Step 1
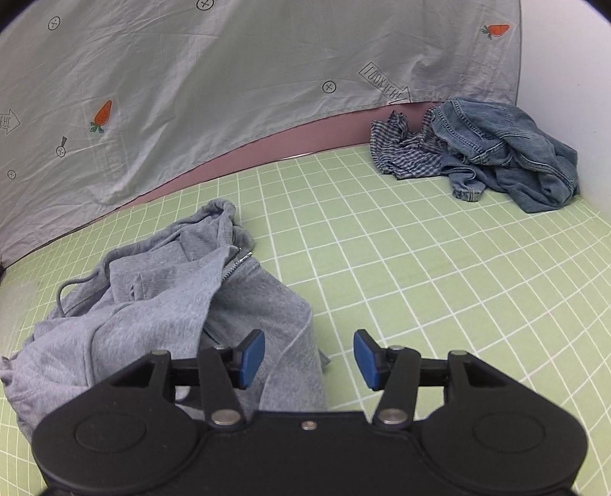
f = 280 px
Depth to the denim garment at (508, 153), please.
Close to 36 cm.
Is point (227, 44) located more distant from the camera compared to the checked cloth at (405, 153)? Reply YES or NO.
NO
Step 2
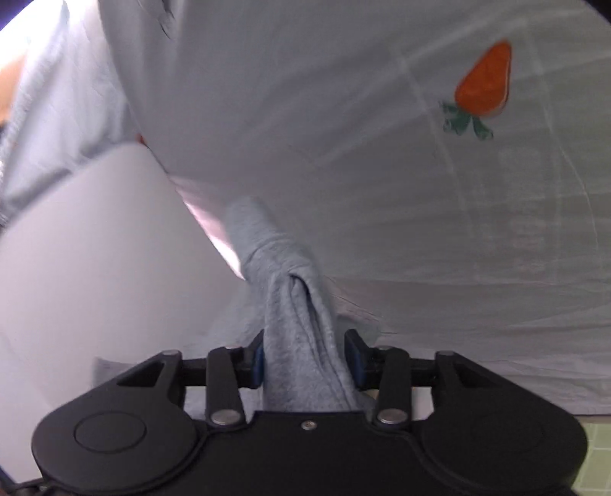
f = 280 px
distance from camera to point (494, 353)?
Its depth is about 27 cm.
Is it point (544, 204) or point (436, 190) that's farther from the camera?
Point (436, 190), it's more distant.
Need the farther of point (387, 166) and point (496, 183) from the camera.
Point (387, 166) is the more distant one.
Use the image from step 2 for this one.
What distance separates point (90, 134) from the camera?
Maybe 41 cm.
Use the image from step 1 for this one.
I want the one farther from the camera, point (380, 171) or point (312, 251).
Point (380, 171), by depth.
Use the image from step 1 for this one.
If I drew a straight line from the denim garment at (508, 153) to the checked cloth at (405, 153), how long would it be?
Just about 19 cm.
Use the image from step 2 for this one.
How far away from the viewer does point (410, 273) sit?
Depth: 29 cm.
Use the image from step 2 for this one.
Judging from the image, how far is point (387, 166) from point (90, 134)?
Around 59 cm.
